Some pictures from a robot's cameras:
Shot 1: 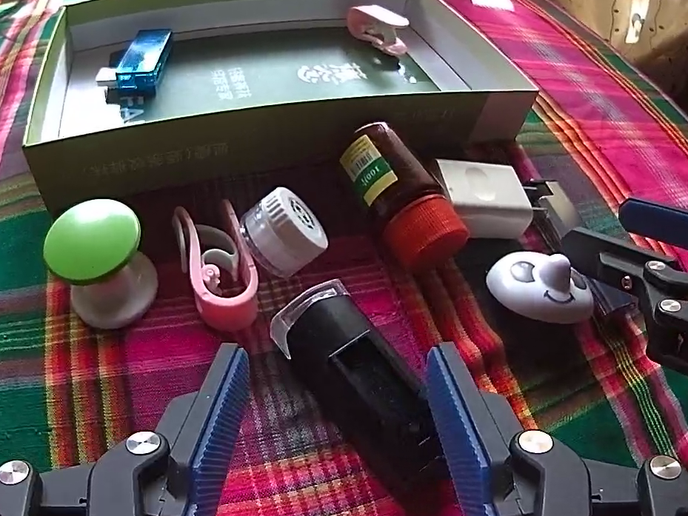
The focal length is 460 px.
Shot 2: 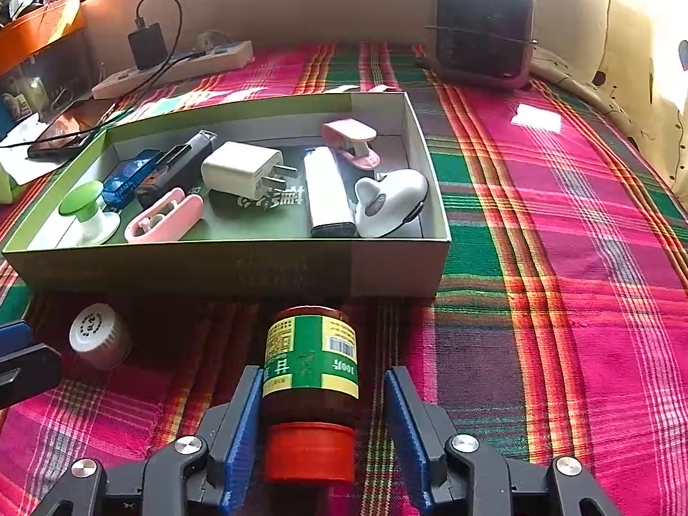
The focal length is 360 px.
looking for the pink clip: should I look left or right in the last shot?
Left
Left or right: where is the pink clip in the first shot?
Left
